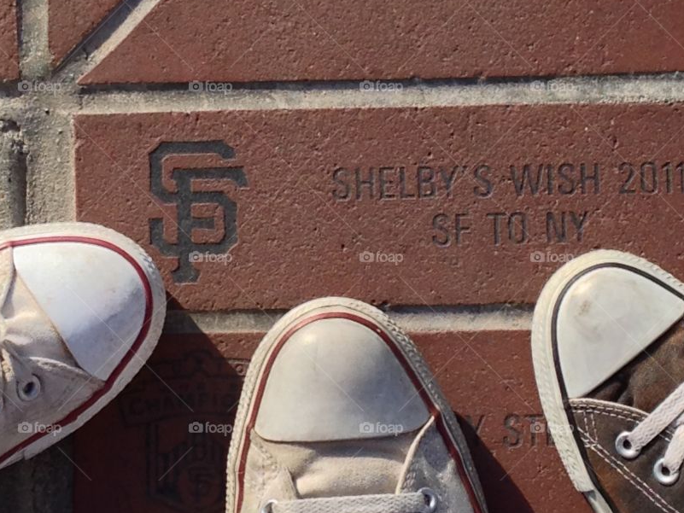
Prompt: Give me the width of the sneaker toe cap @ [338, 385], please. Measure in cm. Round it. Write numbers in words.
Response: six centimetres

